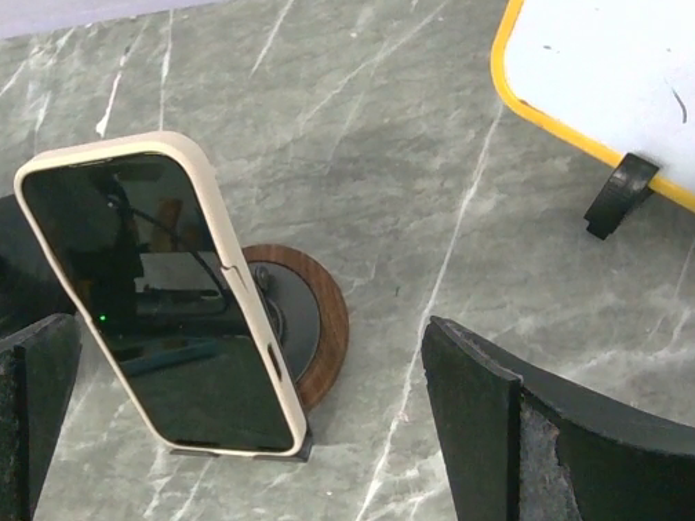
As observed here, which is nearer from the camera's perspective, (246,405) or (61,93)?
(246,405)

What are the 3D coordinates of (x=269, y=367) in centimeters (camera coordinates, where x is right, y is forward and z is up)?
(-3.1, 22.9, -4.1)

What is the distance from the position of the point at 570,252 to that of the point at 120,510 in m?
0.247

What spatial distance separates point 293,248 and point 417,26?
0.147 metres

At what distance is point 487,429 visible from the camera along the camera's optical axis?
0.357 ft

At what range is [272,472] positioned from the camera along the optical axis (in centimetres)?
27.5

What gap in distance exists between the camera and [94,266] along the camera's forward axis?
21.4 centimetres

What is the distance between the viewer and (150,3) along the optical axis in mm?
401

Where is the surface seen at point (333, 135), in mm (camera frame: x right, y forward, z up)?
(-9, 331, 69)

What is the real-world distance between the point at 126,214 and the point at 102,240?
0.017m

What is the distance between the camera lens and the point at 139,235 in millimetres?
201

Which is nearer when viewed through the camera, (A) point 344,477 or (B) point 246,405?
(B) point 246,405

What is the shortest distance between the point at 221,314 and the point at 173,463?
0.376 feet

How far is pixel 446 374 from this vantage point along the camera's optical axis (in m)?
0.134

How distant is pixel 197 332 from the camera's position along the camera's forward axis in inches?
8.85

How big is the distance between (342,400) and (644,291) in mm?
137

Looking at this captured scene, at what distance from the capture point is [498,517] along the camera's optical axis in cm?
10.5

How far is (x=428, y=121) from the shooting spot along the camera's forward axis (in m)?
0.320

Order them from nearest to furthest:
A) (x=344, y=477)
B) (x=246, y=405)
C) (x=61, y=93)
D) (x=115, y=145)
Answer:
(x=115, y=145) → (x=246, y=405) → (x=344, y=477) → (x=61, y=93)

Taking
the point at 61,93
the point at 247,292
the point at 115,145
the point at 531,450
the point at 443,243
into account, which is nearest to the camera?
the point at 531,450

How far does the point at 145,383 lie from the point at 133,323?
36mm

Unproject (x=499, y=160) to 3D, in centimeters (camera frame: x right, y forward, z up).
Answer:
(7.2, 30.2, 4.9)

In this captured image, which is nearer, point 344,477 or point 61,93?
point 344,477
